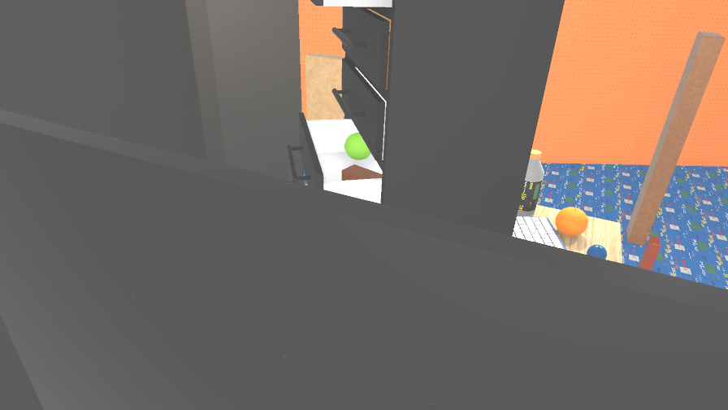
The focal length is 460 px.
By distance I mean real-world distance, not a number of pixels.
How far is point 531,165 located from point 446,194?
0.39m

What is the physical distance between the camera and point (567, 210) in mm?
1068

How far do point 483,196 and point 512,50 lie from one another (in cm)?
25.5

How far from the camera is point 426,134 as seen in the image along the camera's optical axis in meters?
0.76

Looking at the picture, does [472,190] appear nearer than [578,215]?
Yes

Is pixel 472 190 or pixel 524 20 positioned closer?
pixel 524 20

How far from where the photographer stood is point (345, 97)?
39.99 inches

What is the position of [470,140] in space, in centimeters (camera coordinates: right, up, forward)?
(18.0, 10.9, 77.8)

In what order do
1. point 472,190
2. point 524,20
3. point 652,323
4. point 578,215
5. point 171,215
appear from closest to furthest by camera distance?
1. point 652,323
2. point 171,215
3. point 524,20
4. point 472,190
5. point 578,215

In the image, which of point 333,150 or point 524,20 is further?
point 333,150

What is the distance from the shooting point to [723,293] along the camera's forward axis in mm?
206

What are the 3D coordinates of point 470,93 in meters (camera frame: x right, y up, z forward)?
(0.170, 0.178, 0.736)

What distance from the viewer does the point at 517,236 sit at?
1.05 metres

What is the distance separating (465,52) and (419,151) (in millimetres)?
169

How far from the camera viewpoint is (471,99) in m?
0.74

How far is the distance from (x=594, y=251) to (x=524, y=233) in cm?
14.9

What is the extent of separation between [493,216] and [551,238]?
260mm

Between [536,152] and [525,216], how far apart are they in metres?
0.16

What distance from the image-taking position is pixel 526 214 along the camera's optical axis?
1158 millimetres

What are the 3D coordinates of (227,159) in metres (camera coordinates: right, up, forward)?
(-0.339, 0.114, 1.147)

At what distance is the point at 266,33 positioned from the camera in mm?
1174

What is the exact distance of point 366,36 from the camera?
30.89 inches

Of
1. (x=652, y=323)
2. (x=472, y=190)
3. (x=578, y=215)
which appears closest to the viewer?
(x=652, y=323)
